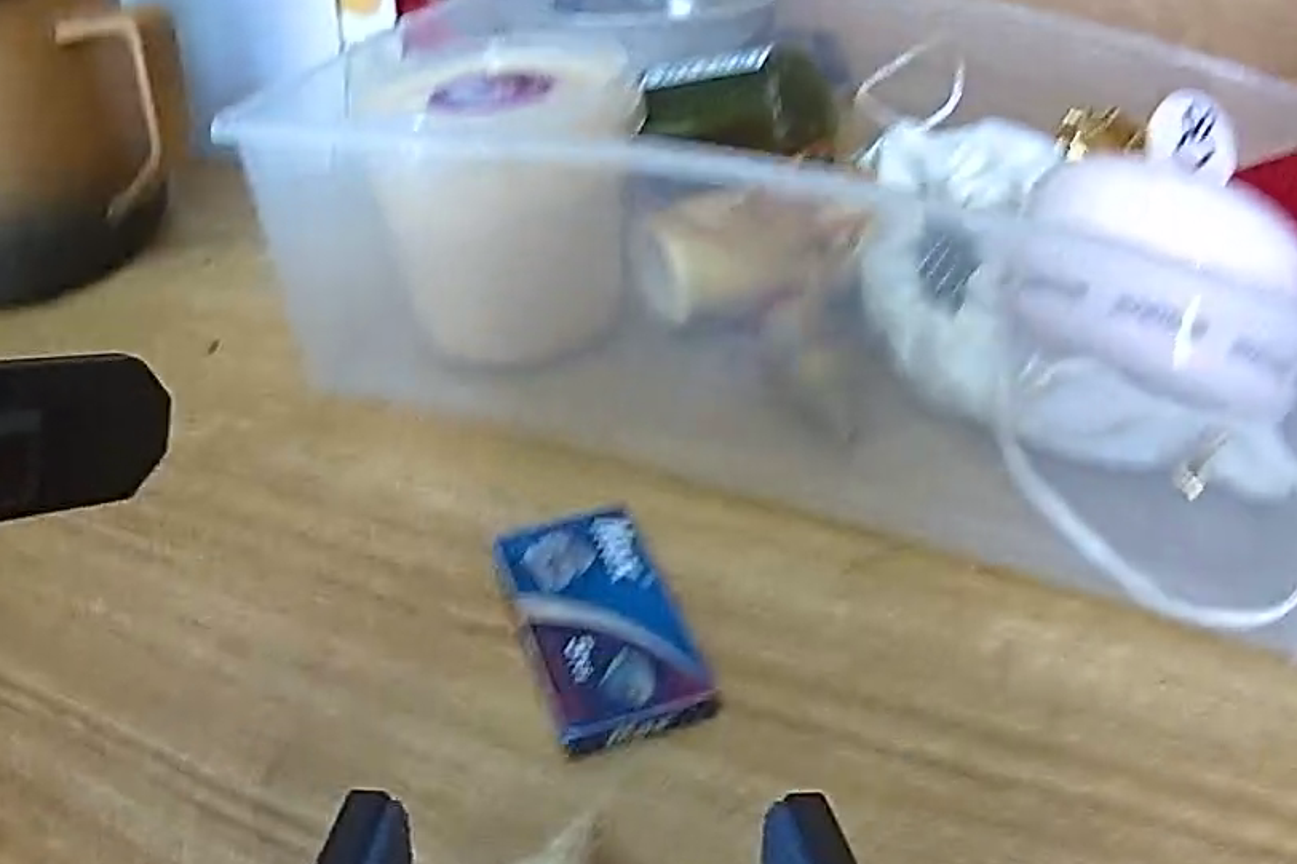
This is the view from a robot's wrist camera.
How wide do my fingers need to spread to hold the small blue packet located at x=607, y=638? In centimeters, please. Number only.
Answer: 2.8
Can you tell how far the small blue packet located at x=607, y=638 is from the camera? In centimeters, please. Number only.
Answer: 16.9
